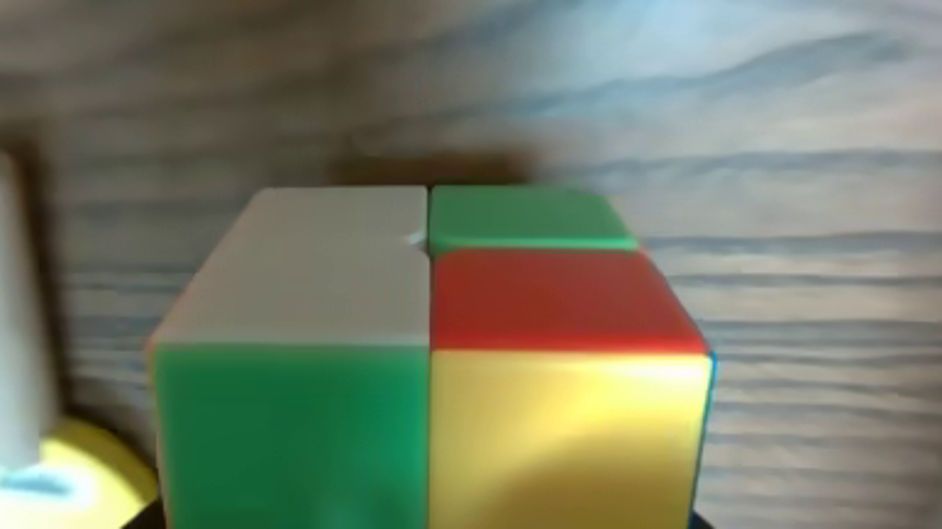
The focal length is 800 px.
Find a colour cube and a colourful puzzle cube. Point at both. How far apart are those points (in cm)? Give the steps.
Colour cube: pixel (447, 410), depth ≈ 6.7 cm
Colourful puzzle cube: pixel (572, 357), depth ≈ 6.6 cm
Difference in the image plane ≈ 1.1 cm
Depth difference = 6.7 − 6.6 = 0.1 cm
Distance = √(difference in the image plane² + depth difference²) = √(1.1² + 0.1²) = 1.1 cm
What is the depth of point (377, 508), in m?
0.070
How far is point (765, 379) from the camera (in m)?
0.153
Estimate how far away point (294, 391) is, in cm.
6.6
